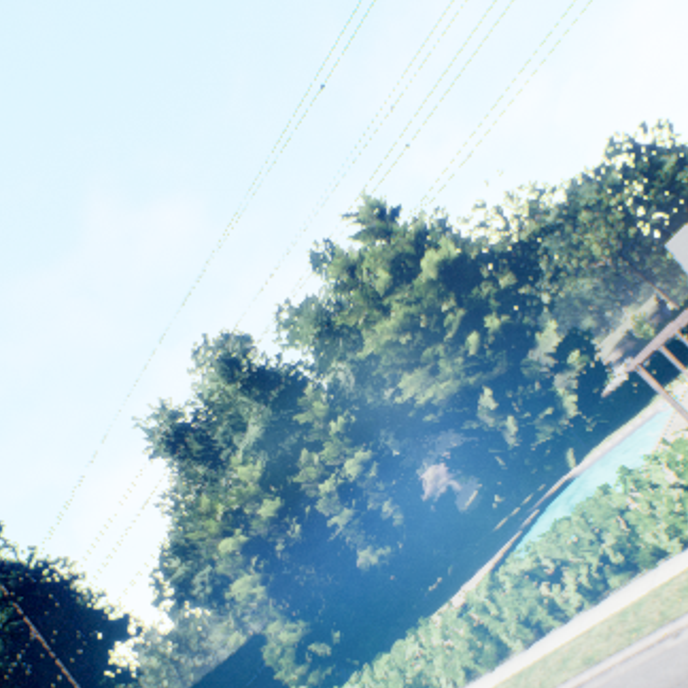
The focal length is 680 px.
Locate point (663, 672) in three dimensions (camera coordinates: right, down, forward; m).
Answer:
(4.42, 4.54, 8.76)

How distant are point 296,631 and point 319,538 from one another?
6132 mm

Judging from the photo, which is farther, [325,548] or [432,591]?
[432,591]

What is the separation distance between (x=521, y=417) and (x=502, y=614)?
32.8 meters

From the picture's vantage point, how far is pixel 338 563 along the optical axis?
121ft

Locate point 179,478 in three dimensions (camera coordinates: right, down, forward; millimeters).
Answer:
(-15933, 13321, 64316)

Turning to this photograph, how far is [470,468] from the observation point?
49.0 meters

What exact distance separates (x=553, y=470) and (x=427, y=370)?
1499 cm

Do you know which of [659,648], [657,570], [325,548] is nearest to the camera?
[659,648]

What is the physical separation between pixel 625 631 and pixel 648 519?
2.58m

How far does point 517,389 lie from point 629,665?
40.1 meters

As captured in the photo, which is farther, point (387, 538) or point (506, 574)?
point (387, 538)

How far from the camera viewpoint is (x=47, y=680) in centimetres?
3743

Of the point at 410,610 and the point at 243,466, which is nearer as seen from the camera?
the point at 243,466

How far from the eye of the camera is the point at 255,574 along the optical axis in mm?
32985

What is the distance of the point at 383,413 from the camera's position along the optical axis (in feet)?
242

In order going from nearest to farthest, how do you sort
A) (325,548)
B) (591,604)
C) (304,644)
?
(591,604) → (304,644) → (325,548)

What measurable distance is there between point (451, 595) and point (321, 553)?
299 inches

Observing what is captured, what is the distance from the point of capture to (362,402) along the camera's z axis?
76899 mm

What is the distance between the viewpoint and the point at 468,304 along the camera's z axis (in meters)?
49.1

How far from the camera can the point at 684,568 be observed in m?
11.5

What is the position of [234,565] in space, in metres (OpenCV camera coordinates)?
(-5.69, 11.62, 33.77)

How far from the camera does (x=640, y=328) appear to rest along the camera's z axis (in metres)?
72.1
